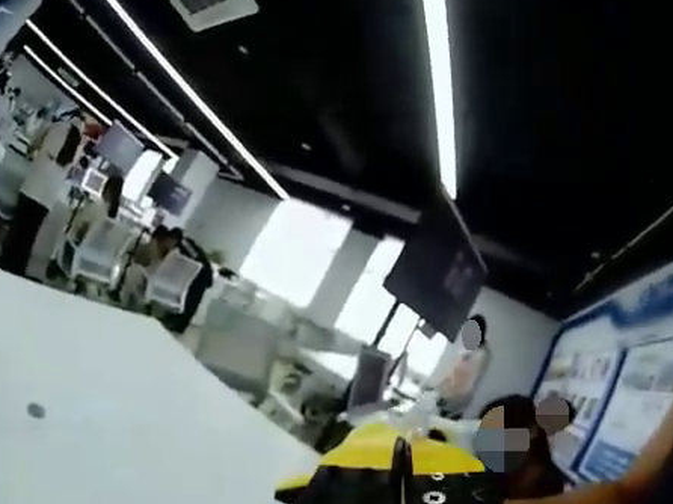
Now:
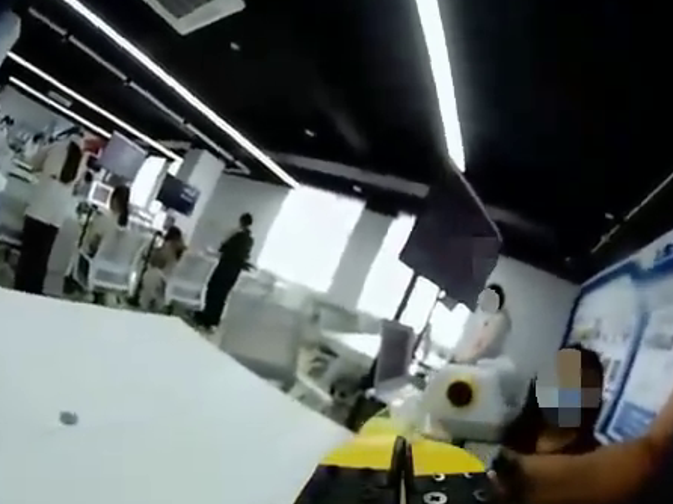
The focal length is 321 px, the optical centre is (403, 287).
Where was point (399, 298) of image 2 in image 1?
[379, 323]
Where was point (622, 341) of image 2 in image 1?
[599, 380]
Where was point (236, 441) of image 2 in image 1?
[203, 453]
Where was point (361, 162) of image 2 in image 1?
[353, 181]
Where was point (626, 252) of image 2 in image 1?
[610, 291]
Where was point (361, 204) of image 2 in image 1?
[349, 223]
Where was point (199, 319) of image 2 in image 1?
[176, 322]
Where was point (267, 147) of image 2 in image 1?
[262, 155]
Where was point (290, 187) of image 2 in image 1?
[280, 199]
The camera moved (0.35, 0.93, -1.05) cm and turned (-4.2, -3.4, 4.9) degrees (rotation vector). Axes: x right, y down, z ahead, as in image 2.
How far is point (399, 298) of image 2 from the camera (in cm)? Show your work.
Same point in image 1: (379, 323)
Lens distortion: small
Without the rotation = (379, 323) rotated by (4.2, 3.4, -4.9) degrees = (400, 300)
Parallax in y = 300 - 298 = 2 px, too small to triangulate
Depth by eye ≈ 491.4 cm
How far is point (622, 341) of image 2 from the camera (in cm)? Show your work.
Same point in image 1: (599, 380)
Lens distortion: too large to triangulate
Depth by eye ≈ 227.0 cm
